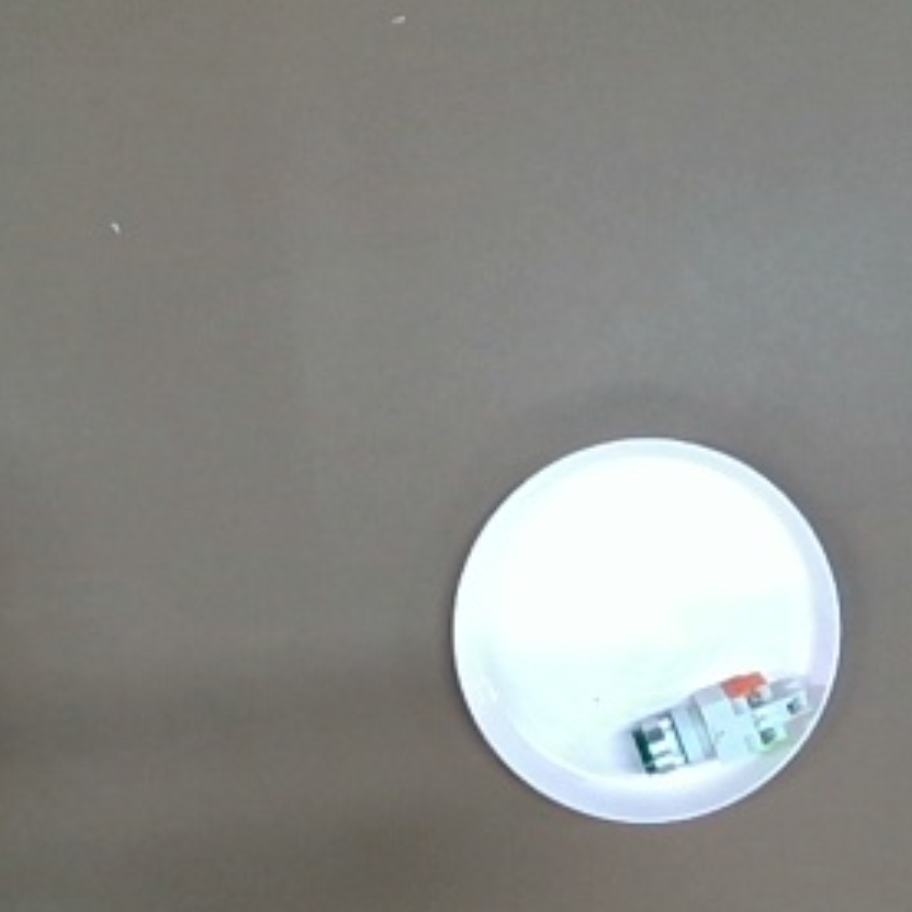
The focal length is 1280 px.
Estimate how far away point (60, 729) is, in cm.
63.6
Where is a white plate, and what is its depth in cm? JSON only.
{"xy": [607, 567], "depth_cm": 61.7}
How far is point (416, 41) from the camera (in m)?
0.601
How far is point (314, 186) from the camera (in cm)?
60.8
